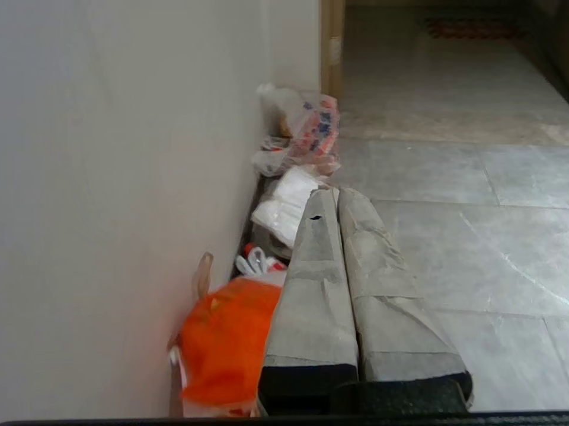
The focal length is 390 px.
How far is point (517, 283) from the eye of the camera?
0.966 meters

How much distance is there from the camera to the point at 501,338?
0.858 m

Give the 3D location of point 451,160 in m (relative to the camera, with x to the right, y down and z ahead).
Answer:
(0.610, -0.193, 1.381)

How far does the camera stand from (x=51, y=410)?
0.376 m

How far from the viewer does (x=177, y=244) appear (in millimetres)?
651

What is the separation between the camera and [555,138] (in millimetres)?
1450

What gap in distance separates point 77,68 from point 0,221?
170 millimetres

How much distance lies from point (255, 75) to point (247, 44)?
125 mm

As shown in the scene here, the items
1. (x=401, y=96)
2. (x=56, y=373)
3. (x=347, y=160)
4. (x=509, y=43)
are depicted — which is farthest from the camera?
(x=509, y=43)

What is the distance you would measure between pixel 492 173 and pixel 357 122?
22.27 inches

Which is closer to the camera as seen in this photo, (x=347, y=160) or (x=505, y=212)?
(x=505, y=212)

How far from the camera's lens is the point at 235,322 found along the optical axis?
588 mm

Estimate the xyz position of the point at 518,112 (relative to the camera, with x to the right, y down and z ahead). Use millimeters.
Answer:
(1006, -431, 1612)

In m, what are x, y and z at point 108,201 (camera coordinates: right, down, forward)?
(-0.201, -0.013, 0.451)

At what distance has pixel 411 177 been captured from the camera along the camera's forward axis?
131.7 cm

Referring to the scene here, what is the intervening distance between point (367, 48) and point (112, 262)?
2.152 m

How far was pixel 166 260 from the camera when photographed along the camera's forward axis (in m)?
0.612

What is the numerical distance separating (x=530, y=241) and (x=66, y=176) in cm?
115.0

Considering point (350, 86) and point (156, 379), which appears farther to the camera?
point (350, 86)

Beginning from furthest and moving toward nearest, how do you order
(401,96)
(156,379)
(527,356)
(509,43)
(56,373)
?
(509,43) > (401,96) > (527,356) > (156,379) > (56,373)

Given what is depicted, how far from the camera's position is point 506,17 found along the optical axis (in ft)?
8.506

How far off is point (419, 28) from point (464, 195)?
5.618 ft

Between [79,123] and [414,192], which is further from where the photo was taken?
[414,192]
